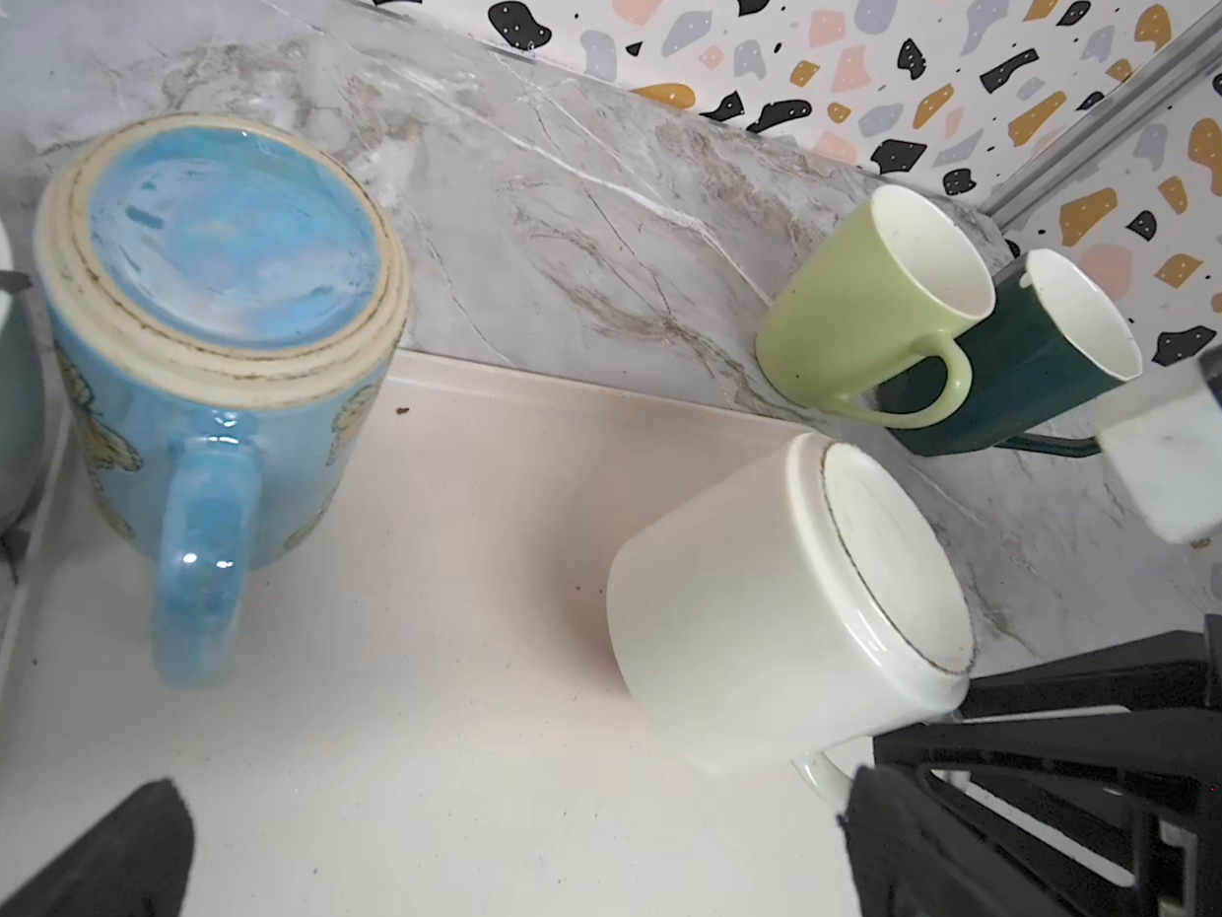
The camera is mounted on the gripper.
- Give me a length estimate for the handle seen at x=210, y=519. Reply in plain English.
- Somewhere around 5.9cm.
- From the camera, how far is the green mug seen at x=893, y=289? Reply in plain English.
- Depth: 32.6cm.
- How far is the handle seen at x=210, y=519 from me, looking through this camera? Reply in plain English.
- The depth is 14.4cm.
